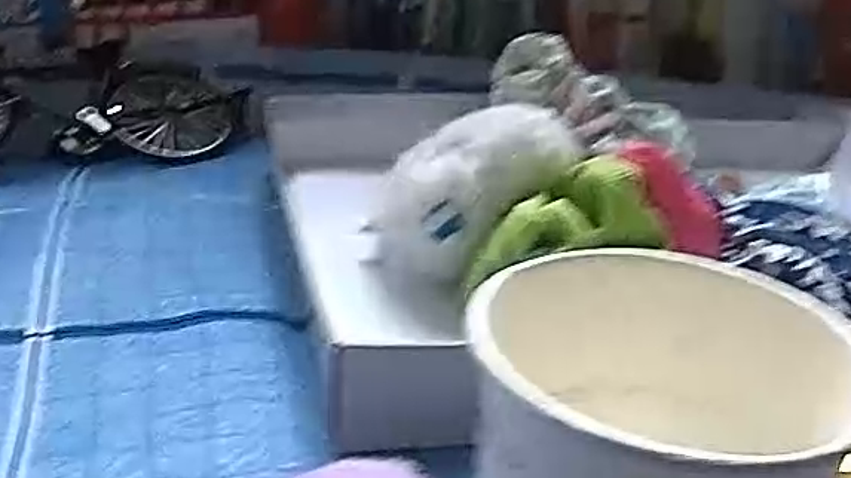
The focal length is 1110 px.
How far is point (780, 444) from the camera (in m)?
0.207
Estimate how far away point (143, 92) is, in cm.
54.0
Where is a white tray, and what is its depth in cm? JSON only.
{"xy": [400, 388], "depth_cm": 29.7}
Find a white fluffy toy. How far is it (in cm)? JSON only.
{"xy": [465, 172], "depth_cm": 36.3}
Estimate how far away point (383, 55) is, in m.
0.601
